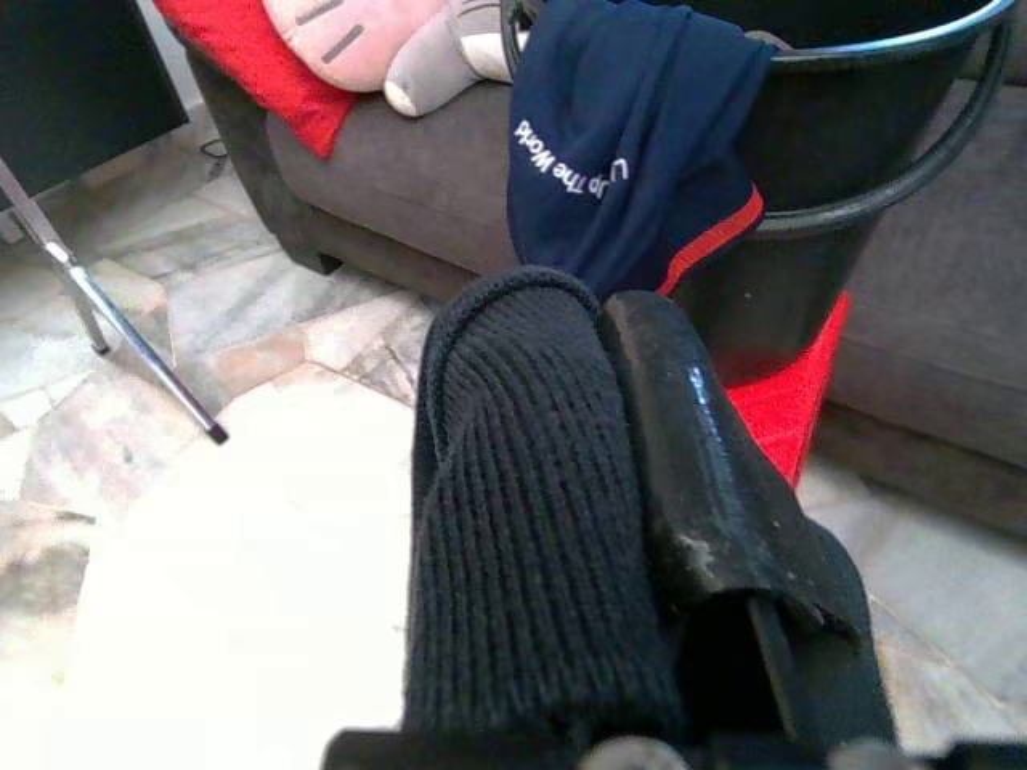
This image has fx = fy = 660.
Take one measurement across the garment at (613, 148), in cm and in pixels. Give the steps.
True size ≈ 12.7 cm
Edge pixels: (508, 141), (736, 157)
Size in the image = √((736 - 508)² + (157 - 141)²) = 229 px
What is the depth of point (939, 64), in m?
0.344
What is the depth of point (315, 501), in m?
1.011
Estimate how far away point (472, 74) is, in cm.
93.1
